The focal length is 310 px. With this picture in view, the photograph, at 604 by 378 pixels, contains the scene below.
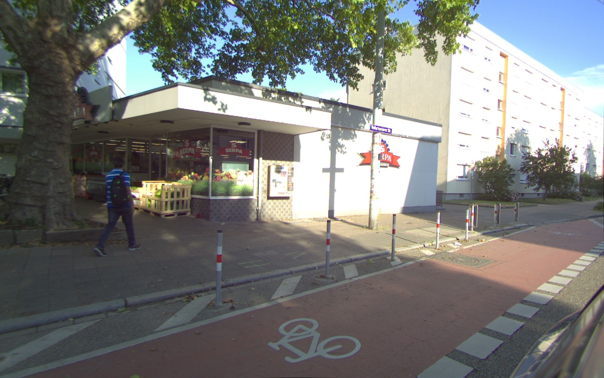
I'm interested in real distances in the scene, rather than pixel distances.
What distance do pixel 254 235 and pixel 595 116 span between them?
78.5 meters

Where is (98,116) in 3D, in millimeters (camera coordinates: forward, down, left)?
(9563, -2033, 6094)

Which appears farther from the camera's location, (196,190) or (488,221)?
(488,221)

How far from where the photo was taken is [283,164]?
10983 millimetres

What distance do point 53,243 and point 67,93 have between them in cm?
282

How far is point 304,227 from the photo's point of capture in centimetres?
960

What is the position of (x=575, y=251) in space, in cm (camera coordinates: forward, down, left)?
(766, 157, -681)

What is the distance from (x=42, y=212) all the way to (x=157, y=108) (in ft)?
10.5

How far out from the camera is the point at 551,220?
15.6 m

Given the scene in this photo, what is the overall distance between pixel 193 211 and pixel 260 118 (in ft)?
12.6

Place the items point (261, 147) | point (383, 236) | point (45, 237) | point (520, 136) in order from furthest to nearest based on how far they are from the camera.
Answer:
point (520, 136), point (261, 147), point (383, 236), point (45, 237)

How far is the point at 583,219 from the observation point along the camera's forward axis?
16292 mm

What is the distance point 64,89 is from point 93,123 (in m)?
4.30

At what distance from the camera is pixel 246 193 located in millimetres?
10244

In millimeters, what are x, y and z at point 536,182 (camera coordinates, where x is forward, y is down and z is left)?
(31906, -320, -24333)

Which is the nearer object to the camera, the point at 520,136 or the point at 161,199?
the point at 161,199

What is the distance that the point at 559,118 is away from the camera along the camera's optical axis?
4104cm

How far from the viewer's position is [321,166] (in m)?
12.0

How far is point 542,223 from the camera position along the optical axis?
14.0 meters

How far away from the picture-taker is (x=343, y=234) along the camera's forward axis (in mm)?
8782

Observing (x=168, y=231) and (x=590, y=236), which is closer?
(x=168, y=231)

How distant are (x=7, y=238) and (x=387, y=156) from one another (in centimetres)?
1259

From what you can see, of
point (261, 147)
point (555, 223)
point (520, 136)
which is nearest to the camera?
point (261, 147)
